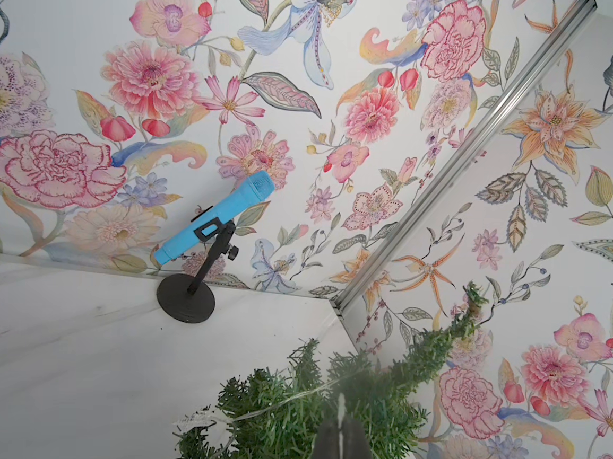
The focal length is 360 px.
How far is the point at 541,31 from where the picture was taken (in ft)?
2.530

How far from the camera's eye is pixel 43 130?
53.8 cm

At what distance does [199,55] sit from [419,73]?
42.5 centimetres

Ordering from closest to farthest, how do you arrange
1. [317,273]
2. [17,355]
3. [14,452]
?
[14,452] < [17,355] < [317,273]

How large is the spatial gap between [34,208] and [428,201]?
0.833 meters

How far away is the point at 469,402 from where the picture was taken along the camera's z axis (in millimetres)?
778

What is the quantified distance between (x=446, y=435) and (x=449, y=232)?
18.27 inches

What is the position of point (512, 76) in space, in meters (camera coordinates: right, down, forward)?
(0.499, -0.346, 0.820)

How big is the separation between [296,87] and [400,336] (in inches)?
25.76

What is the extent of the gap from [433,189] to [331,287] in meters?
0.392

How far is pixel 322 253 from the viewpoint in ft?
3.079

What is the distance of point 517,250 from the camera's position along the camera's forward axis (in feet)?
2.528

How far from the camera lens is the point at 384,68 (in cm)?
67.8

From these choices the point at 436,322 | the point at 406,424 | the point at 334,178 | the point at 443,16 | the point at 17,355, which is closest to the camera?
the point at 406,424

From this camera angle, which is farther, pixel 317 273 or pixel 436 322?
pixel 317 273

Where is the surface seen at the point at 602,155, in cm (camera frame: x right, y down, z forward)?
(61.8, -14.5, 68.4)

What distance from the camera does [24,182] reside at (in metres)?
0.569

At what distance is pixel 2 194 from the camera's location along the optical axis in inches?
22.42

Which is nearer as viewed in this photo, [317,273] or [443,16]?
[443,16]

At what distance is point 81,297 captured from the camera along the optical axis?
0.613 metres

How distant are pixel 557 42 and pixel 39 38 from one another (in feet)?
3.182

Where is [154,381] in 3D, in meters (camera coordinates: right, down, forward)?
(-0.230, 0.220, 0.572)

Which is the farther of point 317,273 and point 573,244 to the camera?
point 317,273
